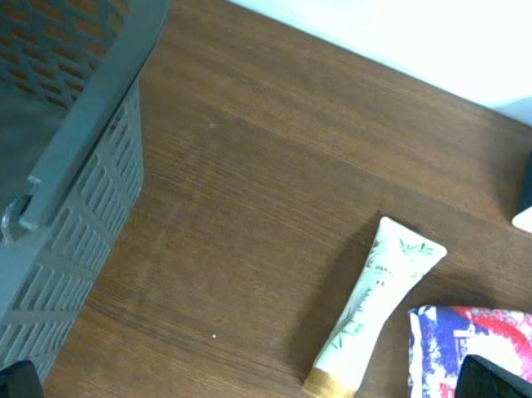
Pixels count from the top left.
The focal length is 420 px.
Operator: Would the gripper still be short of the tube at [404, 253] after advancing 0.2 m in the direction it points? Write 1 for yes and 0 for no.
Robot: 1
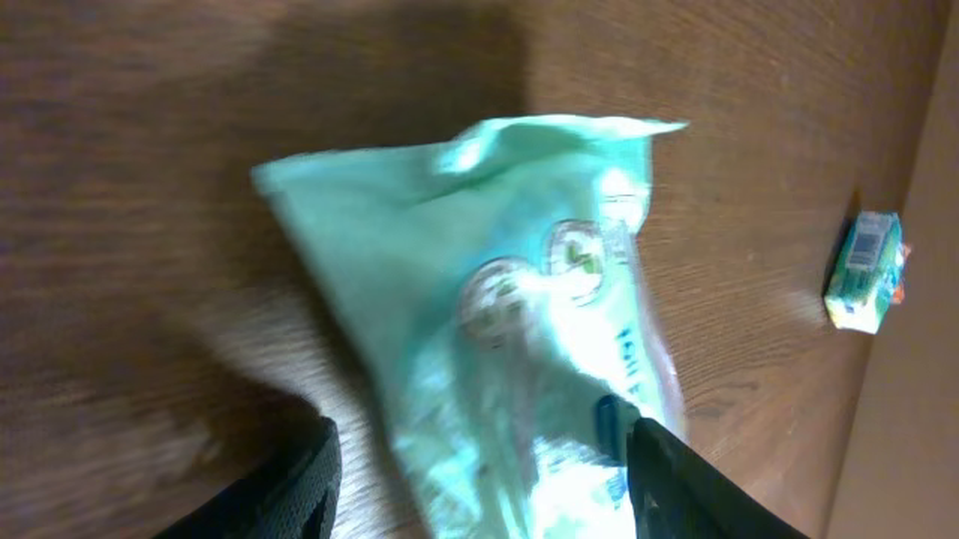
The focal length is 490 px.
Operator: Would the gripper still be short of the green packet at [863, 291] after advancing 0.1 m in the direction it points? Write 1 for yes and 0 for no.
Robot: 1
